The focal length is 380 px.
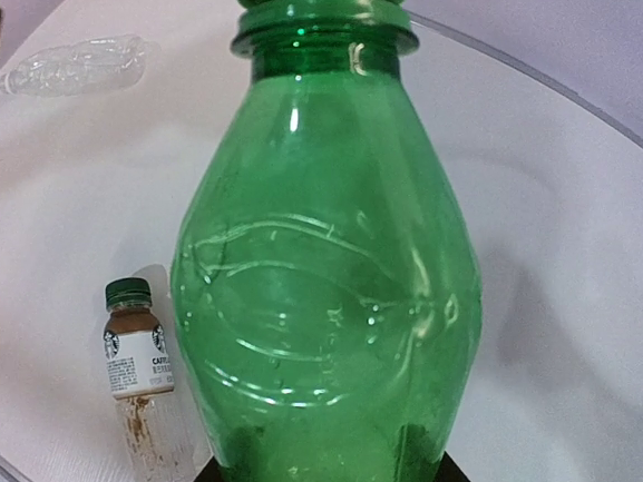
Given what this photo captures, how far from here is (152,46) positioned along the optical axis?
1.370ft

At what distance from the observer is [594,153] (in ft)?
1.397

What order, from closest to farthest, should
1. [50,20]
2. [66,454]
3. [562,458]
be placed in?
1. [66,454]
2. [562,458]
3. [50,20]

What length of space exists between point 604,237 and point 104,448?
23.44 inches

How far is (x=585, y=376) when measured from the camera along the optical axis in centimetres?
32.7

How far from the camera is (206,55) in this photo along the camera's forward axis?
41.6 cm

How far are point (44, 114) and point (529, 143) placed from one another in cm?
61.3

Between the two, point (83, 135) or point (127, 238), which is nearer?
point (127, 238)

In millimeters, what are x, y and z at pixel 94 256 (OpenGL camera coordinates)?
(-222, -14, -327)

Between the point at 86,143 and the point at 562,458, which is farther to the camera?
the point at 86,143

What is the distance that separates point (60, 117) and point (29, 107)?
2.76 inches

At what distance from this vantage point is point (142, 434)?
23.6cm

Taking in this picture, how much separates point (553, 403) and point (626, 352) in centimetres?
13.4

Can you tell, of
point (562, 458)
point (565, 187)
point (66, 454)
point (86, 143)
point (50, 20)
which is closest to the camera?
point (66, 454)

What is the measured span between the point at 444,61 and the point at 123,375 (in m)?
0.498

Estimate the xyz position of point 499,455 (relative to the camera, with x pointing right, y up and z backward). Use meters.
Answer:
(0.172, -0.206, -0.297)

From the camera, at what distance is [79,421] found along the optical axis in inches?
10.85

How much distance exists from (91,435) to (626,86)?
2.641ft

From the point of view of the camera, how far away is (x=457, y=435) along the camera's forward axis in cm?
30.2

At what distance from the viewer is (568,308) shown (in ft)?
1.150

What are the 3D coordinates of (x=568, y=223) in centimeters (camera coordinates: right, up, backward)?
(29.2, 2.3, -38.4)

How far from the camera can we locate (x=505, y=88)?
0.441m
